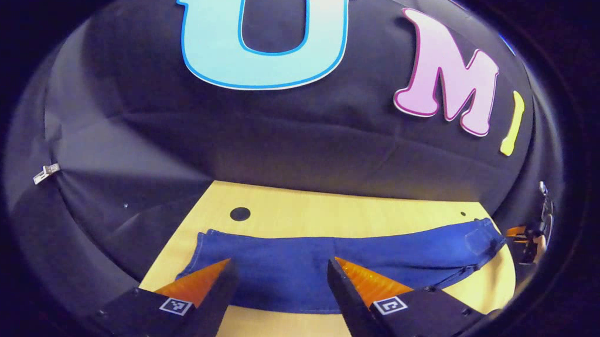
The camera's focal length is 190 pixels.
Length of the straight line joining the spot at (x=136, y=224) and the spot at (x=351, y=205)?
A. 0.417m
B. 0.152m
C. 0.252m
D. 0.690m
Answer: D.
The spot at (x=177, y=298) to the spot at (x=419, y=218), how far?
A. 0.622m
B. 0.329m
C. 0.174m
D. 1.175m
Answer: A.
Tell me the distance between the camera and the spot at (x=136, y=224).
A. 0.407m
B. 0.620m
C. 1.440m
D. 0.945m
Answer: A.
